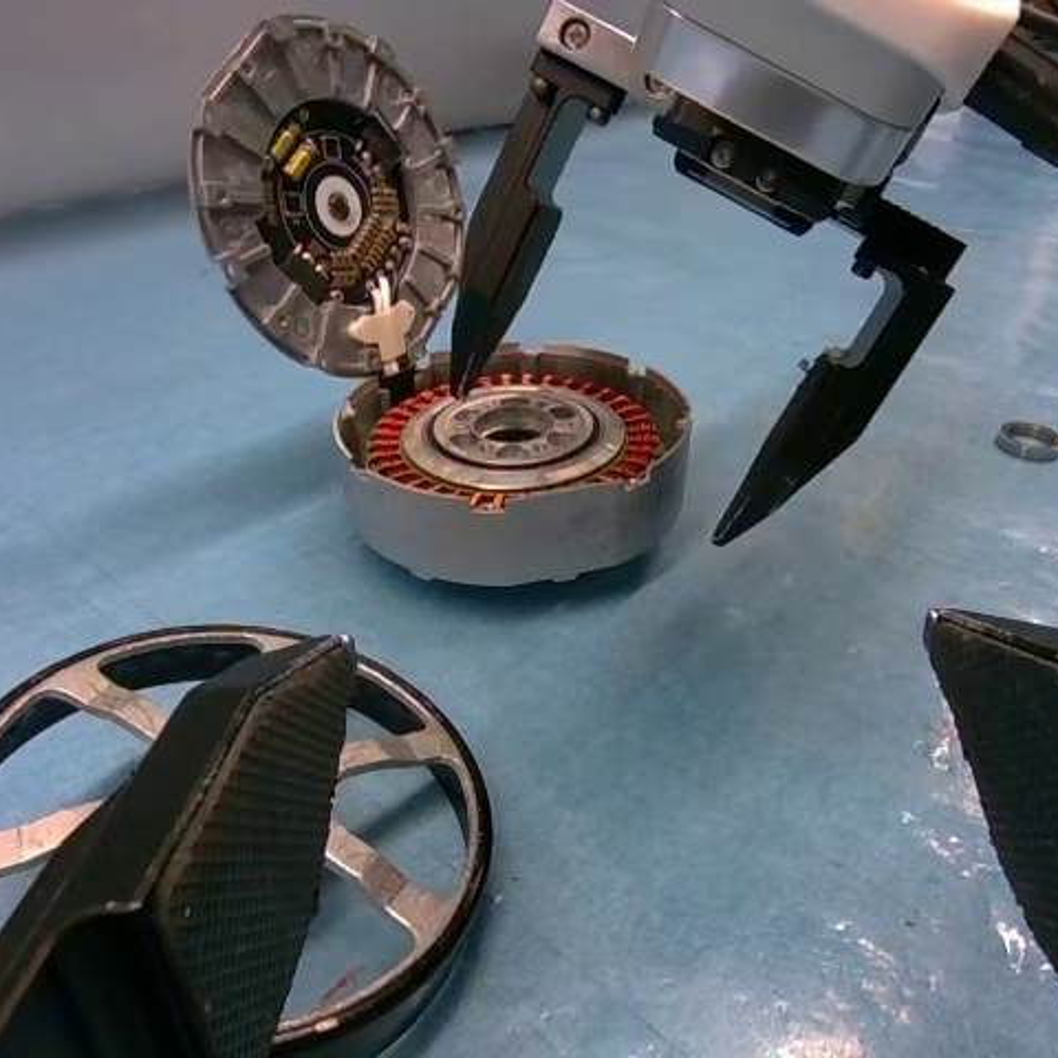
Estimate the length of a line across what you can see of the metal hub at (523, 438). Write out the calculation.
Real span ≈ 6.0 cm
Endpoints: (402, 438), (624, 438)
Apparent span = 624 - 402 = 222 px
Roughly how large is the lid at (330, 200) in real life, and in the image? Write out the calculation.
Real span ≈ 9.1 cm
Endpoints: (242, 40), (416, 357)
Apparent span = √((416 - 242)² + (357 - 40)²) = 362 px
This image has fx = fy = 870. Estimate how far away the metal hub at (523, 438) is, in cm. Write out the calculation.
Distance = focal length · real span / apparent span = 870 · 6.0 / 222 = 23.5 cm
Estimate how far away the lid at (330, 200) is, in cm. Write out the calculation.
Distance = focal length · real span / apparent span = 870 · 9.1 / 362 = 21.9 cm
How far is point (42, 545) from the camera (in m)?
0.239
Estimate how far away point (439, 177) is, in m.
0.264
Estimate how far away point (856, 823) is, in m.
0.169
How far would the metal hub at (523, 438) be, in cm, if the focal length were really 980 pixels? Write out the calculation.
Distance = focal length · real span / apparent span = 980 · 6.0 / 222 = 26.5 cm
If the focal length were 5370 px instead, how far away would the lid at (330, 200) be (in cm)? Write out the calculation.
Distance = focal length · real span / apparent span = 5370 · 9.1 / 362 = 135.0 cm
